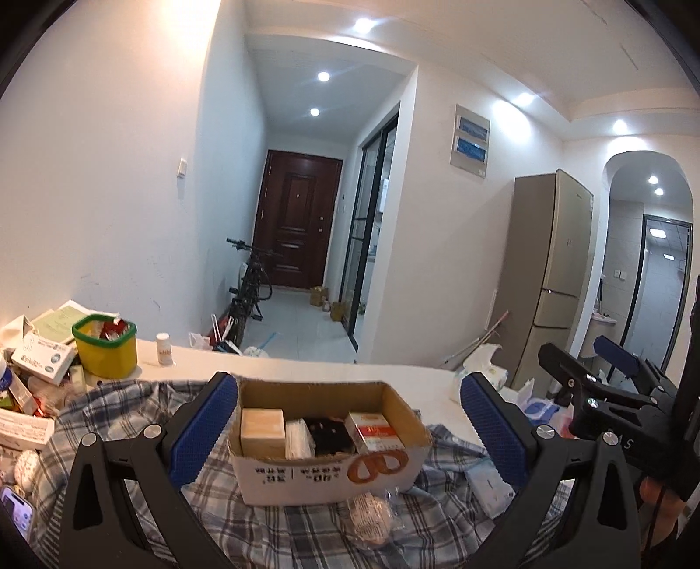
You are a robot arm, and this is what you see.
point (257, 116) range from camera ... 2.4 m.
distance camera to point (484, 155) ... 1.6 m.
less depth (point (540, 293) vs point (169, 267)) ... Point (169, 267).
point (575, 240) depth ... 1.4 m.
